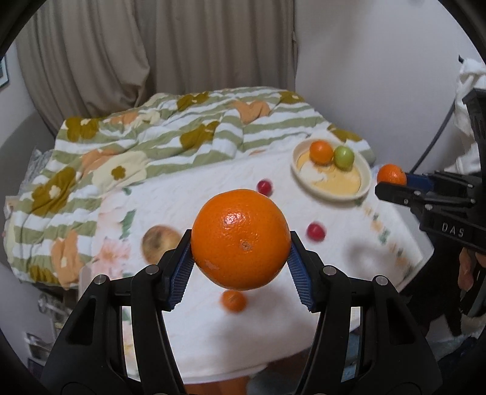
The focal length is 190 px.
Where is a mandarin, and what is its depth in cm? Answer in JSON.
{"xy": [240, 236], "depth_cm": 8.3}
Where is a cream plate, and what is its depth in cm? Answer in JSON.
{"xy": [361, 165], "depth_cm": 38.8}
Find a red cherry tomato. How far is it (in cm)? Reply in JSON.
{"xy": [316, 232], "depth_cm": 28.6}
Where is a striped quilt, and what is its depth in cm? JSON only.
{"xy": [172, 133], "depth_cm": 80.6}
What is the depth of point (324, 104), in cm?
109.1
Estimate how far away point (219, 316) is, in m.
0.22
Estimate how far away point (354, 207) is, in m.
0.34
